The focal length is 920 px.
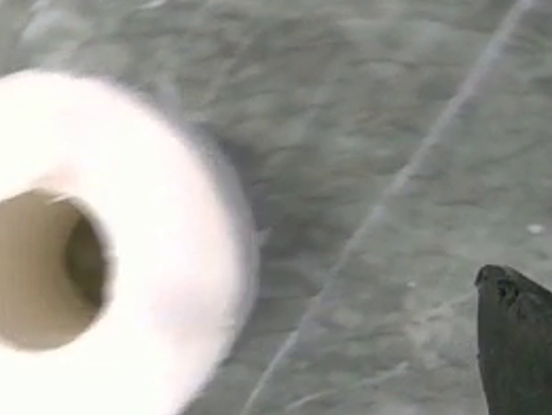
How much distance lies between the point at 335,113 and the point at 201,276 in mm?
121

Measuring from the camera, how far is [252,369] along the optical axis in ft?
1.10

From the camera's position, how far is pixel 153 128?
0.23m

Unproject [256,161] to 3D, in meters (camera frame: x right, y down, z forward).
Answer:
(-0.007, -0.017, 0.335)

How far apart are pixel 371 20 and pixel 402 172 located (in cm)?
5.7

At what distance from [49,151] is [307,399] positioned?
0.482 feet

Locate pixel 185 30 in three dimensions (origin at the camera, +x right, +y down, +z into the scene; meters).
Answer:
(-0.034, -0.065, 0.336)

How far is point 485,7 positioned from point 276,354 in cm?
14.7

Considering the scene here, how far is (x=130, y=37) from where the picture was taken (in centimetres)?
33.7

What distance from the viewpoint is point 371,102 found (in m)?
0.33

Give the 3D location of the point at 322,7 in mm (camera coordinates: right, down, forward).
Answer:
(17, -73, 335)

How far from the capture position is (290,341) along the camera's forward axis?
1.095 ft

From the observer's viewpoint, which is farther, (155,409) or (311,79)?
(311,79)

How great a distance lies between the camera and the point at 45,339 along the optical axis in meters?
0.24

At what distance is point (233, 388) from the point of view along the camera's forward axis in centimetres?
33.4

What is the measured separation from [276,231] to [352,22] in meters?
0.08

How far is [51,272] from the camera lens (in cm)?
24.4

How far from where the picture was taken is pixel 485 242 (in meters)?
0.33

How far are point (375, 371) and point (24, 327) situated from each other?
14.1 centimetres
